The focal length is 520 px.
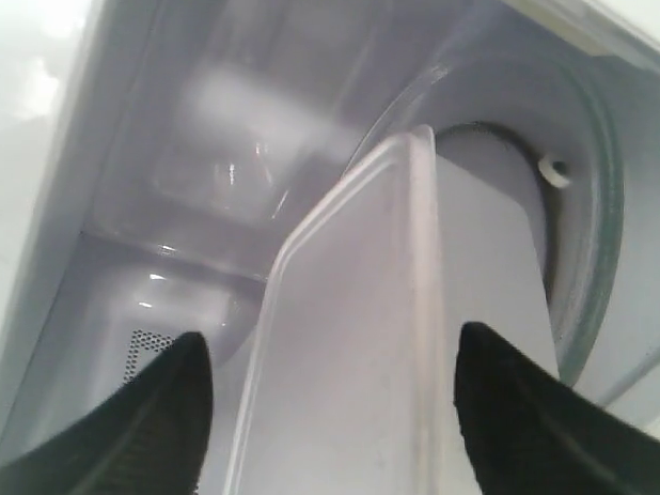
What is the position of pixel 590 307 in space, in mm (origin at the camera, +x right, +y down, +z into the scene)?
(91, 21, 187)

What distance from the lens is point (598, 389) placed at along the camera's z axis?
0.18 metres

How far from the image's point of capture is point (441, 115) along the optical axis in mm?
303

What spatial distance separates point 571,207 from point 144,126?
280 mm

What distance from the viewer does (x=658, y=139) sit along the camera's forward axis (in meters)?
0.17

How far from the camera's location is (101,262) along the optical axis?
0.38 meters

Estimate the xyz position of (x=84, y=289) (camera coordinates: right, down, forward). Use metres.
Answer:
(-0.164, 0.028, 0.355)

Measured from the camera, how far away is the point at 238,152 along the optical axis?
389 mm

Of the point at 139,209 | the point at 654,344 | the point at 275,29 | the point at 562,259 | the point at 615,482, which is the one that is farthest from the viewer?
the point at 139,209

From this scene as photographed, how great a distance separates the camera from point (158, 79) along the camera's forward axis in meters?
0.35

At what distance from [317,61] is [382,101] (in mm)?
52

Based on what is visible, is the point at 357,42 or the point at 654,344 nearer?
the point at 654,344

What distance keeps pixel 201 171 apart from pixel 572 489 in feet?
1.19

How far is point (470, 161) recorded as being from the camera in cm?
27.2

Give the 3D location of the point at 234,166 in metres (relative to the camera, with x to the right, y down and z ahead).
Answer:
(-0.072, -0.061, 0.394)

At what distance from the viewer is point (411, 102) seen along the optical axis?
332 mm

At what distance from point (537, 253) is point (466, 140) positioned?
0.09 m

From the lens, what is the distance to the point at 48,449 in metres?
0.07

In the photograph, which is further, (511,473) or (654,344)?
(654,344)

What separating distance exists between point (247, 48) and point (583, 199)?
0.778 feet

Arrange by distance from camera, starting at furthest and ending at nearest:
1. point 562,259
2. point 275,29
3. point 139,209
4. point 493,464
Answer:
point 139,209
point 275,29
point 562,259
point 493,464

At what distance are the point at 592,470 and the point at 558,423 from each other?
13mm

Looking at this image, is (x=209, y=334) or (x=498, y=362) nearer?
(x=498, y=362)
